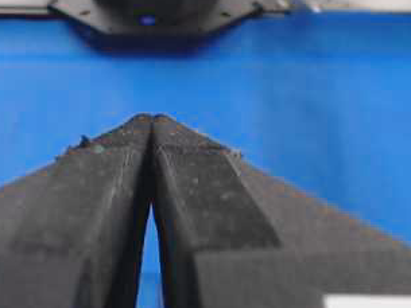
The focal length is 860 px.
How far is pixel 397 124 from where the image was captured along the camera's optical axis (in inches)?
27.58

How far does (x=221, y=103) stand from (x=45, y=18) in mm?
201

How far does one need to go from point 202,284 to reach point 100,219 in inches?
0.78

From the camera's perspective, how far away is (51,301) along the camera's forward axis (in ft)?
0.287

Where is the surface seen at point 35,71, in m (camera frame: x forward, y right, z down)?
(0.733, -0.147, -0.071)

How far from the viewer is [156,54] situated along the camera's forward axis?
0.764 metres

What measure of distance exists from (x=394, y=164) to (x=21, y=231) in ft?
1.907

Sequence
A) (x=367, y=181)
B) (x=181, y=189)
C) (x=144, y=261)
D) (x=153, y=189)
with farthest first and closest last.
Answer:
(x=367, y=181), (x=144, y=261), (x=153, y=189), (x=181, y=189)

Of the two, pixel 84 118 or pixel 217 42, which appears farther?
pixel 217 42

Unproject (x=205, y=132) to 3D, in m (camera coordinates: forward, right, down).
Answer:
(0.678, 0.000, -0.017)

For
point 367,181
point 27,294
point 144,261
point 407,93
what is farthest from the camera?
point 407,93

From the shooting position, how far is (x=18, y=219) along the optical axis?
0.337ft

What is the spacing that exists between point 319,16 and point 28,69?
26.9 centimetres

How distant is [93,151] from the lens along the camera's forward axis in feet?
0.445

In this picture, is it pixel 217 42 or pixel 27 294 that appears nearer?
pixel 27 294

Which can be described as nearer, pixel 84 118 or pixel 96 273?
pixel 96 273

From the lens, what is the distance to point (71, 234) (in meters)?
0.099

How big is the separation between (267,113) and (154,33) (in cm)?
13.1

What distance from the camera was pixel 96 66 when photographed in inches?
29.34

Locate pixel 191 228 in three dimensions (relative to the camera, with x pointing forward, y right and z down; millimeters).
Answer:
(103, -2, 9)

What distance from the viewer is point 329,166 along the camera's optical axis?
0.652 metres

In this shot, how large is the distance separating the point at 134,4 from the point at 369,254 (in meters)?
0.704

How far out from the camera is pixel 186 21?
0.769 meters
